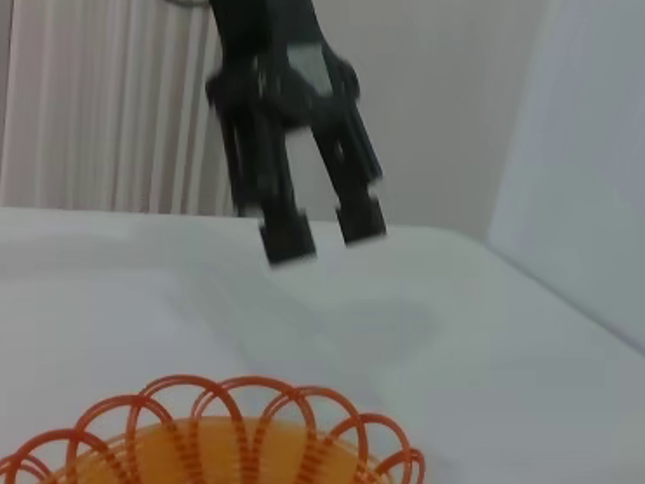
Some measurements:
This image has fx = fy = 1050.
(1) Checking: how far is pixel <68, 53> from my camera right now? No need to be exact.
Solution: Looks like 1.50 metres.
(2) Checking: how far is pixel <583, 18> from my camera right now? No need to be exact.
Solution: Looks like 0.75 metres.
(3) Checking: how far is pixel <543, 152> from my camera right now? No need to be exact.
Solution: Looks like 0.79 metres.
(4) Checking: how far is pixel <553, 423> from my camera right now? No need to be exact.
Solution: Looks like 0.55 metres.
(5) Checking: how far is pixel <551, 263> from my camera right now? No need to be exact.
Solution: Looks like 0.77 metres.
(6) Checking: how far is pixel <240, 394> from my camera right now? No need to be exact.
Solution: Looks like 0.52 metres.
